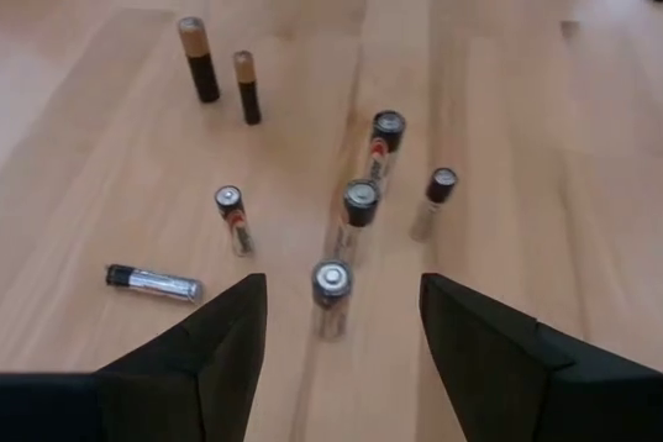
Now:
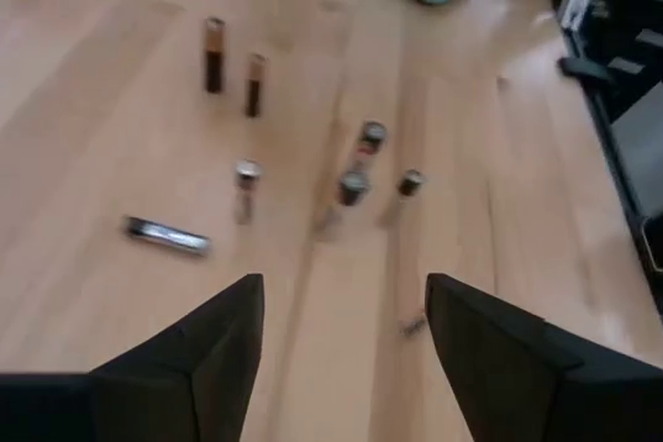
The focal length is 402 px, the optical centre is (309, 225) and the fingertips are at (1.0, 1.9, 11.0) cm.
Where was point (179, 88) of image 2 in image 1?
[172, 103]
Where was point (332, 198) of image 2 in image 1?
[340, 217]
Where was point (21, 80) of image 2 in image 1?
[12, 121]
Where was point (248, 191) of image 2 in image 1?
[235, 222]
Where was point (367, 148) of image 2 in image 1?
[382, 146]
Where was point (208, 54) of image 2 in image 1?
[189, 61]
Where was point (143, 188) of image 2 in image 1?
[129, 228]
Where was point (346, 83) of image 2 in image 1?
[363, 64]
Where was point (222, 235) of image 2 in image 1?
[218, 274]
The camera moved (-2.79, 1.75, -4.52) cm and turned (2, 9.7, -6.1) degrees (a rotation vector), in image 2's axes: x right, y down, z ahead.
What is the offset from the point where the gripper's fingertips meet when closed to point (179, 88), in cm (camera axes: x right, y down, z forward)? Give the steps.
Match in image 1: (172, 103)
Lens distortion: small
With the camera's turn undone = (172, 103) rotated by (-2, -9.7, 6.1) degrees = (107, 91)
Shift in x = 107 − 179 = -72 px
Pixels from centre = 107 − 309 = -202 px
Depth = (focal length × move right − pixels from centre × move ahead) / shift = (402 × (-2.79) − (-202) × (-4.52)) / (-72) = (-1121.58 − 913.04) / (-72) = -2034.62 / (-72) = 28.3 cm
Right of the camera = (x − centre x) × depth / focal length = (179 − 309) × 28.3 / 402 = -9.2 cm
Down from the camera = (y − centre y) × depth / focal length = (88 − 225) × 28.3 / 402 = -9.6 cm
Offset = (right, down, depth) − fingertips = (-9.2, -9.6, 28.3) − (1.0, 1.9, 11.0) = (-10.2, -11.5, 17.3) cm
Is that point where the fingertips would close? no
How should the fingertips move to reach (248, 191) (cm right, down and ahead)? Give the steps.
Match in image 1: (235, 222)
Lens distortion: small
With the camera's turn undone = (235, 222) rotated by (-2, -9.7, 6.1) degrees = (162, 224)
Shift in x = 162 − 248 = -86 px
Pixels from centre = 162 − 309 = -147 px
Depth = (focal length × move right − pixels from centre × move ahead) / shift = (402 × (-2.79) − (-147) × (-4.52)) / (-86) = (-1121.58 − 664.44) / (-86) = -1786.02 / (-86) = 20.8 cm
Right of the camera = (x − centre x) × depth / focal length = (248 − 309) × 20.8 / 402 = -3.2 cm
Down from the camera = (y − centre y) × depth / focal length = (191 − 225) × 20.8 / 402 = -1.8 cm
Offset = (right, down, depth) − fingertips = (-3.2, -1.8, 20.8) − (1.0, 1.9, 11.0) = (-4.2, -3.7, 9.8) cm
Is that point where the fingertips would close? no
